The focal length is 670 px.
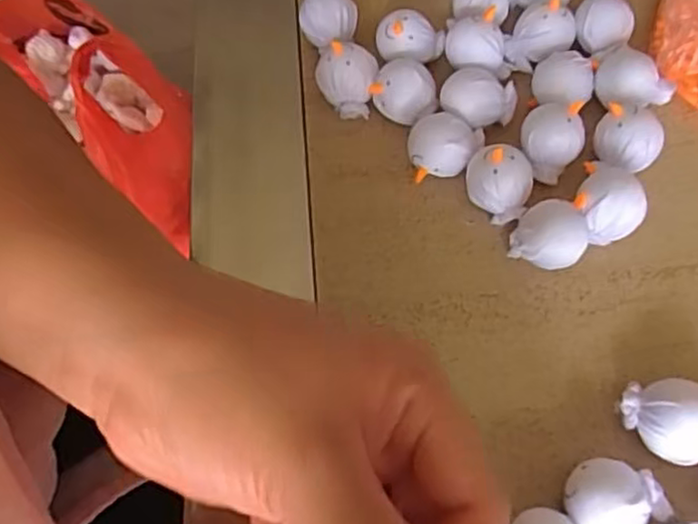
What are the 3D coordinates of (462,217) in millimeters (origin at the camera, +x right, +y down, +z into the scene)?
(47, -18, 269)

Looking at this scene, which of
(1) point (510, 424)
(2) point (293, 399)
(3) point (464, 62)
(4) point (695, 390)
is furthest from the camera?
(3) point (464, 62)

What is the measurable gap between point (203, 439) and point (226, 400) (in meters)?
0.010

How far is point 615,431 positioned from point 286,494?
13.3 cm

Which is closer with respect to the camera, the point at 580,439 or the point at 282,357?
the point at 282,357

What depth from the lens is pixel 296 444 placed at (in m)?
0.153

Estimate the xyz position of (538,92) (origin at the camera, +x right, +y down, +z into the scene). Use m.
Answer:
(0.079, -0.071, 0.267)

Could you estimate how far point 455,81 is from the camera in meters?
0.267

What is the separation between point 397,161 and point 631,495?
153 mm

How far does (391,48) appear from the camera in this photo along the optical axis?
0.926 feet

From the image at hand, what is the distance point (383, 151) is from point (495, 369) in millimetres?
102

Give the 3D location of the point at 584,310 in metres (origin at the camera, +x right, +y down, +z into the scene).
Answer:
(0.091, 0.018, 0.249)

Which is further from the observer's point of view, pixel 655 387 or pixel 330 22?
pixel 330 22

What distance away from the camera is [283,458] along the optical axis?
0.502 ft

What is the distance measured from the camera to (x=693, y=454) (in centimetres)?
21.1

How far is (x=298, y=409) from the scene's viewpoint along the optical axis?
0.156 metres

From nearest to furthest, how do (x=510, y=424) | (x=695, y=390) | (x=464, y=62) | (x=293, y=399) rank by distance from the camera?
(x=293, y=399) < (x=695, y=390) < (x=510, y=424) < (x=464, y=62)

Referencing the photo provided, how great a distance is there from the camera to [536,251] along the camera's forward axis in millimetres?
241

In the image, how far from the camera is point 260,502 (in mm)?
158

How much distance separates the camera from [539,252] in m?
0.240

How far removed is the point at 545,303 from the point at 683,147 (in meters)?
0.094

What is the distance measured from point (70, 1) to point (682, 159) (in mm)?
909
